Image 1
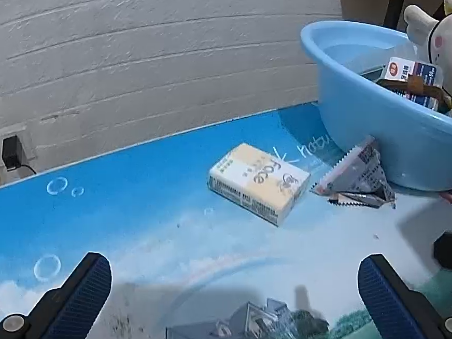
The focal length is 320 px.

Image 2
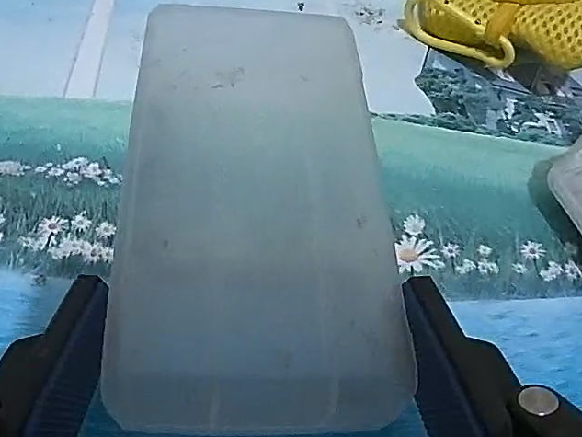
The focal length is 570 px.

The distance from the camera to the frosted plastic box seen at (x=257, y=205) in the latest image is 12.2 cm.
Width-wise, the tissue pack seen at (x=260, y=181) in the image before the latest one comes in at 6.4 cm.
